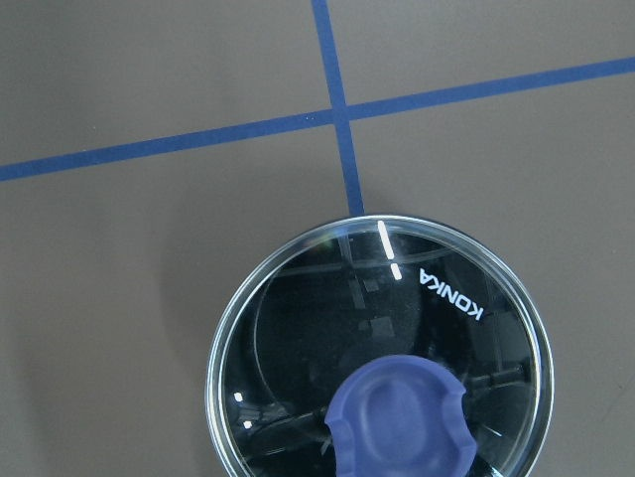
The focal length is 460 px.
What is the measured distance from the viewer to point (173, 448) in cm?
32.0

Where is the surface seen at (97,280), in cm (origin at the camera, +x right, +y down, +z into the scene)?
(-14.8, 2.7, 31.0)

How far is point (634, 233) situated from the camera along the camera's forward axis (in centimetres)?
32.0

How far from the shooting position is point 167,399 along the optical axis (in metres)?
0.317

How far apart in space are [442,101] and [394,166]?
5.4 centimetres

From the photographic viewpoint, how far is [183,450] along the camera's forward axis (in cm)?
32.0

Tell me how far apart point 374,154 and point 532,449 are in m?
0.195

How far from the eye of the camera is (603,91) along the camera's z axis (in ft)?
1.027

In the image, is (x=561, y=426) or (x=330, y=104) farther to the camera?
(x=561, y=426)

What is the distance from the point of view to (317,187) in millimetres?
311

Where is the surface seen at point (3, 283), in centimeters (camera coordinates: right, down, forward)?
(-21.1, 2.9, 30.9)

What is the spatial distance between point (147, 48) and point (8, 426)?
274mm

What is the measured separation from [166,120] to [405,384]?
226 millimetres

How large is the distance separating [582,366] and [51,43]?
424 mm

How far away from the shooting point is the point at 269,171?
30.9cm

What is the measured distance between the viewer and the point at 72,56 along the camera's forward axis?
11.85 inches

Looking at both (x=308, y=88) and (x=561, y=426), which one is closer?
(x=308, y=88)

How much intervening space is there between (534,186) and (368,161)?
0.379ft

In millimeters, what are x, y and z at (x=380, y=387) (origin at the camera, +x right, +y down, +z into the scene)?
(26, 60, 189)

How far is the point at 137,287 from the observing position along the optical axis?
31.1cm
